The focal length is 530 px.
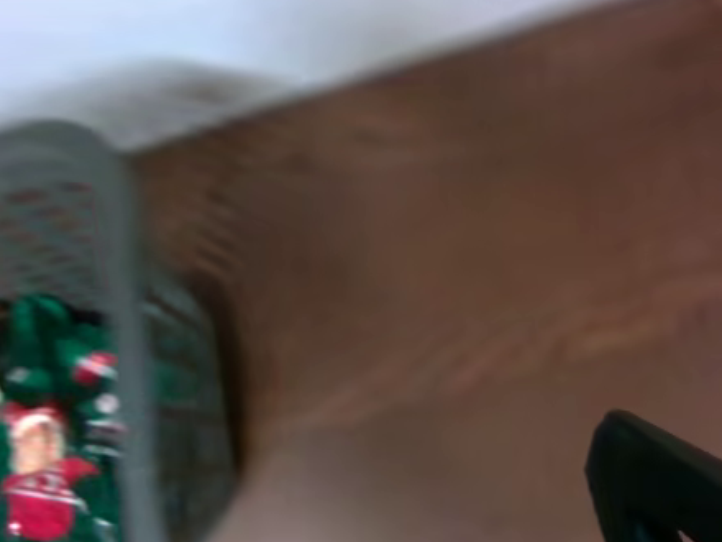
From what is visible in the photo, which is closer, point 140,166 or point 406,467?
point 406,467

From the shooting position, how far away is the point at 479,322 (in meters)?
0.510

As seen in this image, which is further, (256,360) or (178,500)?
(256,360)

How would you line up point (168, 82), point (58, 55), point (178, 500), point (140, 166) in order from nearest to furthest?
point (178, 500) → point (58, 55) → point (168, 82) → point (140, 166)

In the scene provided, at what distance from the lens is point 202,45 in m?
0.490

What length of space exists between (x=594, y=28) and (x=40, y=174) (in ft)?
1.842

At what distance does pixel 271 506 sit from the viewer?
47.7 centimetres

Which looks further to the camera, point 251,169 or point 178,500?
point 251,169

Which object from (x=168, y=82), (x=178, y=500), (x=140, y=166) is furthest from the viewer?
(x=140, y=166)

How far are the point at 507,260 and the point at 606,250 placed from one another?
0.087 m

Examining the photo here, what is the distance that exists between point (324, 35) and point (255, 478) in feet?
1.421

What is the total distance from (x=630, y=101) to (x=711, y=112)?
71 millimetres

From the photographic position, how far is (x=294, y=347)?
519 mm

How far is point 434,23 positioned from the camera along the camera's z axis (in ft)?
1.827

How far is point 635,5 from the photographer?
1.943 feet

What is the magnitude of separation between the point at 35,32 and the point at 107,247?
0.292m

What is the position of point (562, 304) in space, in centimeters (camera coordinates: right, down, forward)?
(18.1, 3.1, 50.9)

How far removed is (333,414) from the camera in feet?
1.629

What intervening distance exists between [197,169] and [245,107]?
0.296 ft

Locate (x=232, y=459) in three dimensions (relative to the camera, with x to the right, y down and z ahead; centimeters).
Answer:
(-11.7, 17.0, 47.3)

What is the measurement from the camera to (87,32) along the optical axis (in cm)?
43.6

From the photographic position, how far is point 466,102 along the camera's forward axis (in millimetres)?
578

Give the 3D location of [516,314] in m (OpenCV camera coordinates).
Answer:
(0.140, 0.040, 0.510)
